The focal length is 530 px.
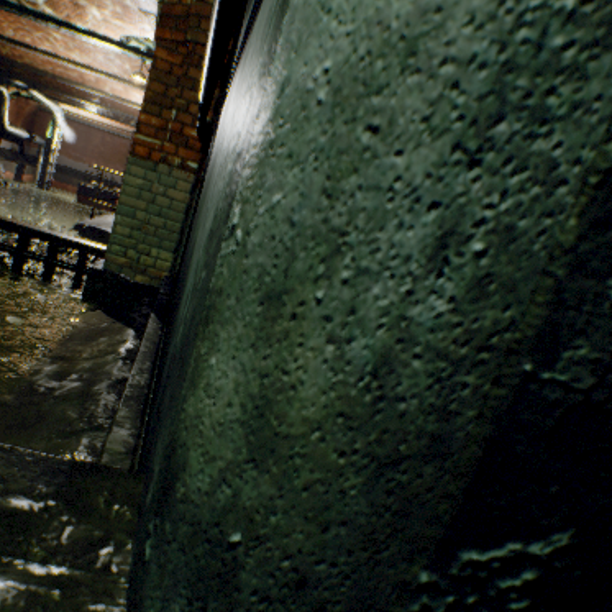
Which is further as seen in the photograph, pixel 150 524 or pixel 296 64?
pixel 150 524

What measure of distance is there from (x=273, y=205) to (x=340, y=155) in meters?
0.07

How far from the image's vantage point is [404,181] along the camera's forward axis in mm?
399

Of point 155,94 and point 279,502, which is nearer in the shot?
point 279,502

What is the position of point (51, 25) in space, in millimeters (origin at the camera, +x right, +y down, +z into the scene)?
(-6483, -7052, 13267)

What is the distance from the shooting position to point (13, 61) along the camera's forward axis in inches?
852

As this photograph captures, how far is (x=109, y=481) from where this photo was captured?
2.66 feet

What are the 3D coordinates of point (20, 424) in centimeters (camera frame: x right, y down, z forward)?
(-128, 53, 218)

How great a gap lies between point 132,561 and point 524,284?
0.55 meters

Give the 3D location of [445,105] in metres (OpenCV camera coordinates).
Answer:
(0.09, -0.14, 0.39)

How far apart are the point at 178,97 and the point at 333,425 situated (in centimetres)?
481

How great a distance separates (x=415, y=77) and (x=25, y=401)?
2623mm

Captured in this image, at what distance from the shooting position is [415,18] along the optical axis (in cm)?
39

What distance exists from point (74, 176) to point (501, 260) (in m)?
49.7

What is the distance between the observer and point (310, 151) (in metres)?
0.43

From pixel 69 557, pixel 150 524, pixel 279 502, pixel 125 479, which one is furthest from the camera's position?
pixel 125 479

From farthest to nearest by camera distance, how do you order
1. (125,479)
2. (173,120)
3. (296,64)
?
(173,120) > (125,479) > (296,64)

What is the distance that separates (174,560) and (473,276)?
38cm

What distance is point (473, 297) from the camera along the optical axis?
1.33 feet

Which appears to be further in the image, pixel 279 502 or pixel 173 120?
pixel 173 120

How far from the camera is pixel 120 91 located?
22111 millimetres

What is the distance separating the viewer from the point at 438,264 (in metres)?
0.40

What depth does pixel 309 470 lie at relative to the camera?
1.40 ft
